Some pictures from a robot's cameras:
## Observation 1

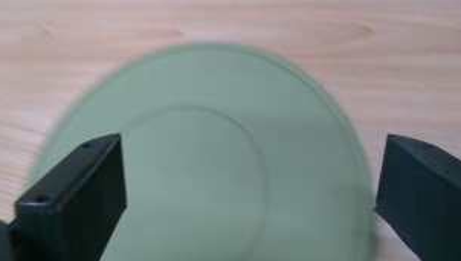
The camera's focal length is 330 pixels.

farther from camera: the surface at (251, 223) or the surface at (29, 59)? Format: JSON {"result": "surface at (29, 59)"}
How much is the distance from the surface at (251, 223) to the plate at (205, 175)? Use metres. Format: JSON {"result_m": 0.028}
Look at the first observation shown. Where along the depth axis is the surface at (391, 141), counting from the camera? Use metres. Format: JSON {"result_m": 0.089}
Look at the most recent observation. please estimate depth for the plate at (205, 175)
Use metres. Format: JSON {"result_m": 0.143}
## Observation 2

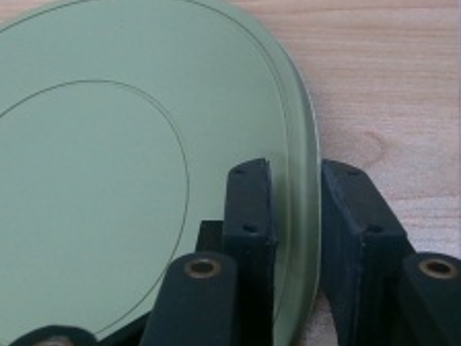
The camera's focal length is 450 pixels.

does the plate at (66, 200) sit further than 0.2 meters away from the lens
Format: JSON {"result": false}
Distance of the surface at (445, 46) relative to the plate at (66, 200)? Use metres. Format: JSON {"result_m": 0.126}
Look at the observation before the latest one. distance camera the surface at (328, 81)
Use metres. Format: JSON {"result_m": 0.154}
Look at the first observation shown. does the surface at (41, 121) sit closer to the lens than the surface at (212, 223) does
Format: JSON {"result": false}
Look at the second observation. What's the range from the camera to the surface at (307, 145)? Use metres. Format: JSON {"result_m": 0.105}
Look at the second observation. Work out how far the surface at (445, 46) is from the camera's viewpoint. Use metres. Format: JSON {"result_m": 0.138}
